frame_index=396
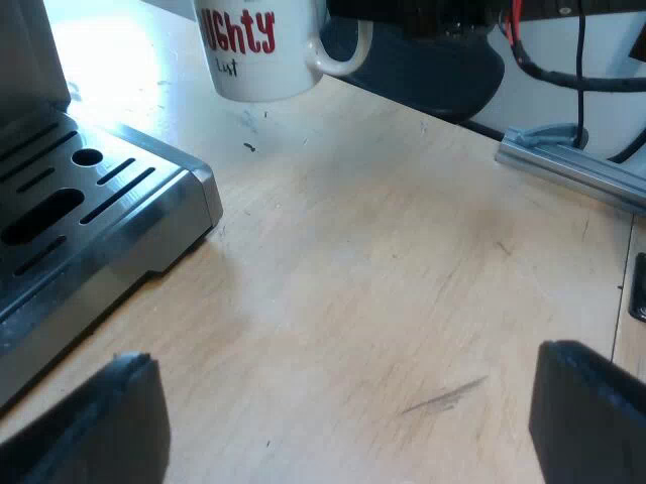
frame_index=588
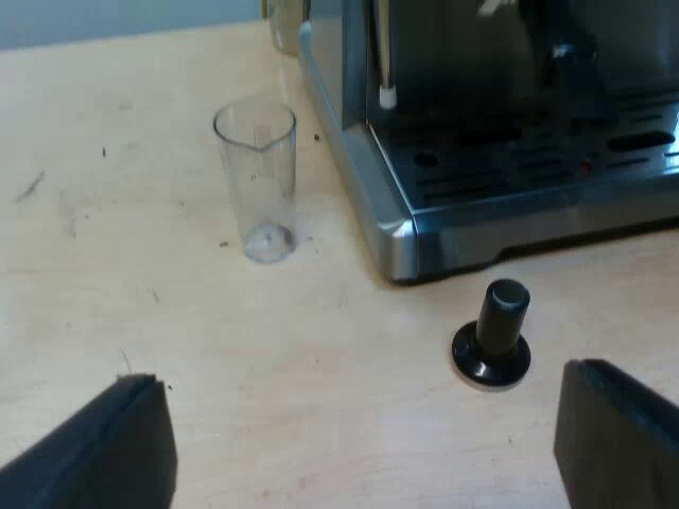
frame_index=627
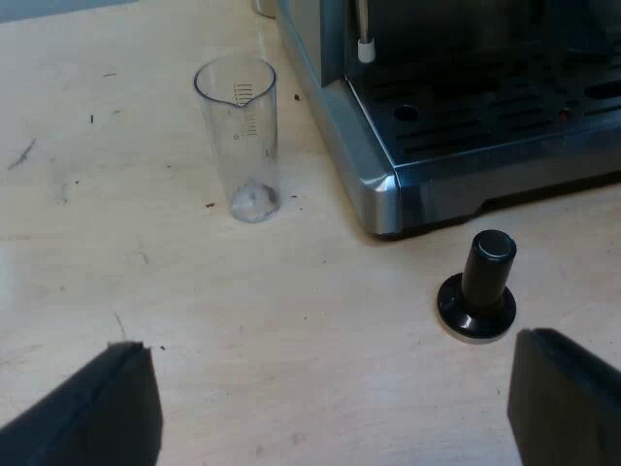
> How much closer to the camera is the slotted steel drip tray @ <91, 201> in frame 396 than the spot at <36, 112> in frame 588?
0.229 m
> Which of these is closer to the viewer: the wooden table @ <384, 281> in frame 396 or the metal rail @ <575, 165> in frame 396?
the wooden table
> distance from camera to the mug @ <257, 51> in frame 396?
approx. 0.392 m
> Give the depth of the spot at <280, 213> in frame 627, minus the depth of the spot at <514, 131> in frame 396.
-0.133 m
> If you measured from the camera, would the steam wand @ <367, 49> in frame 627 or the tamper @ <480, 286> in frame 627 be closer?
the tamper
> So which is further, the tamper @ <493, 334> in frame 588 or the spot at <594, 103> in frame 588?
the tamper @ <493, 334> in frame 588
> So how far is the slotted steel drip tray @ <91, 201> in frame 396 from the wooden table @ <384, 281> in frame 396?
approx. 0.203 m
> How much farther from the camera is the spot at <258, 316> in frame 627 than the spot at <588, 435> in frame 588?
0.282 m
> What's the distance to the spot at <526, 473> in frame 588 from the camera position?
approx. 0.366 m
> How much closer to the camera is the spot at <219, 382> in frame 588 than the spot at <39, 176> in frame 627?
0.076 m
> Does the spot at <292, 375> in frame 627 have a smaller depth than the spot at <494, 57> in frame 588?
yes
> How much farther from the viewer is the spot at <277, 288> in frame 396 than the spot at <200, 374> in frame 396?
approx. 0.058 m
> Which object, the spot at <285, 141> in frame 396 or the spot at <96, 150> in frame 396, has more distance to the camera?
the spot at <285, 141> in frame 396
